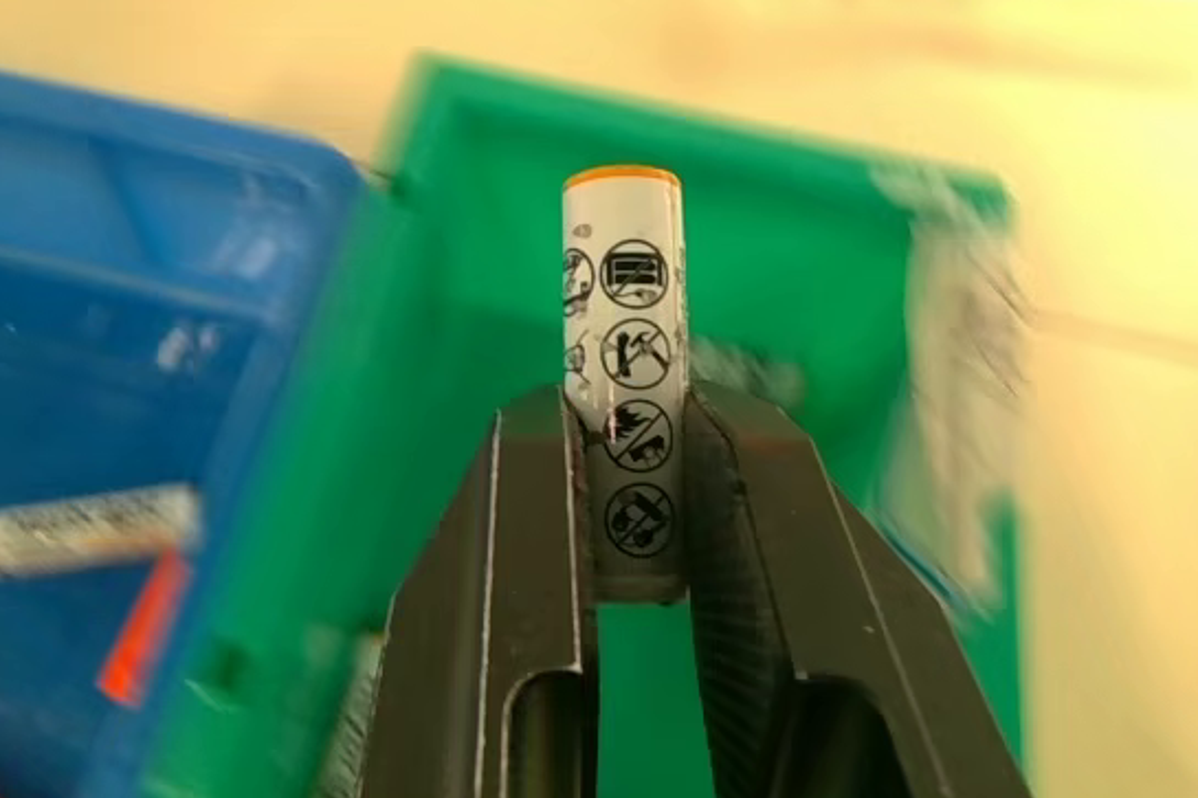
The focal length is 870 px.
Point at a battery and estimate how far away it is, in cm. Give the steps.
Pixel: (623, 308)
Opposite edges: (626, 168), (626, 594)
Size in the image = 594 - 168 = 426 px
Physical size ≈ 4.4 cm
Distance = focal length * physical size / size in the image = 870 * 4.4 / 426 = 9.0 cm
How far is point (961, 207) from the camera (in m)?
0.169
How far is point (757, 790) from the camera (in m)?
0.061
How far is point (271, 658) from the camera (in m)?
0.138
